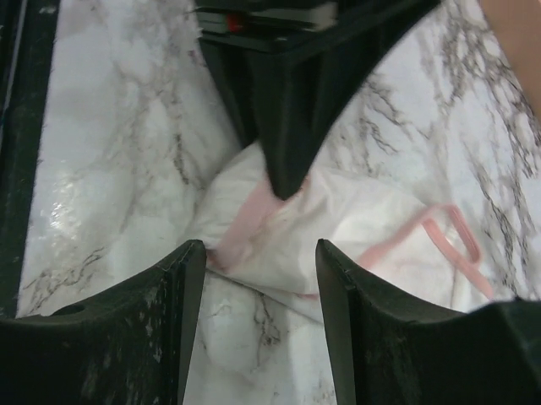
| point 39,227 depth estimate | 0.15 metres. |
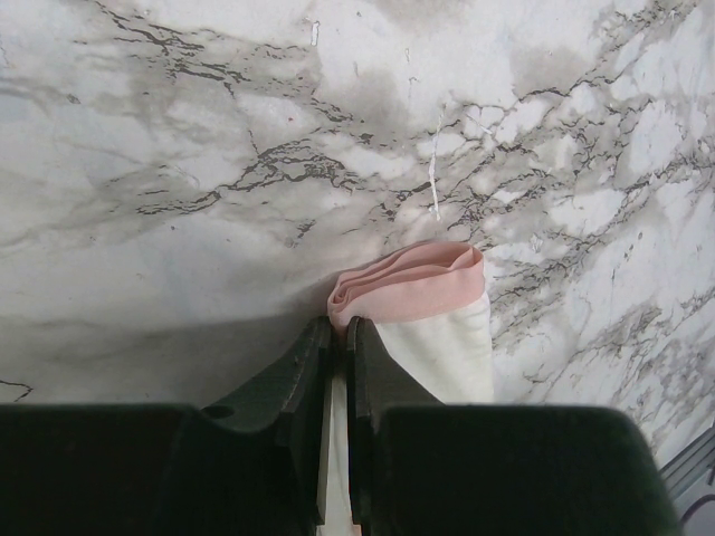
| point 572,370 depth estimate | 0.28 metres. |
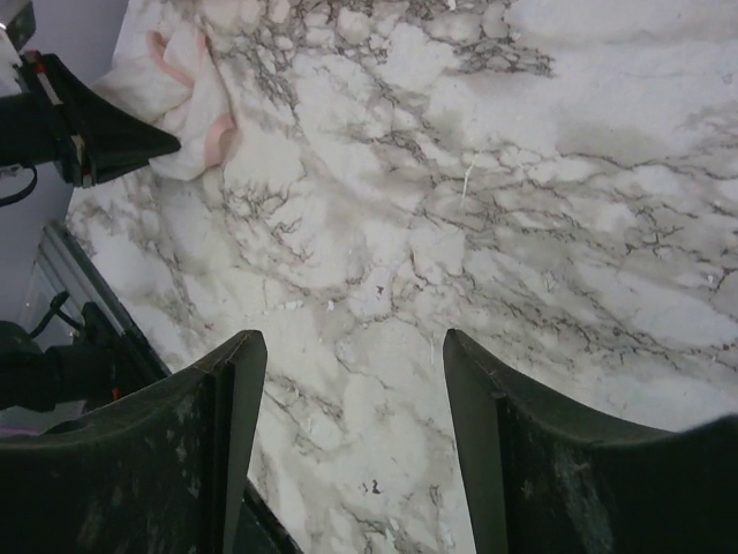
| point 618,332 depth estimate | 0.23 metres. |
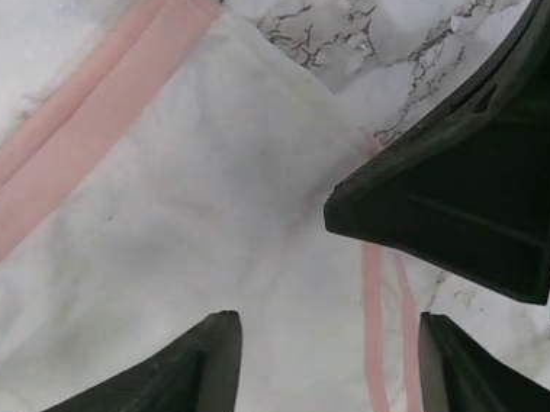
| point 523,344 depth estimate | 0.31 metres. |
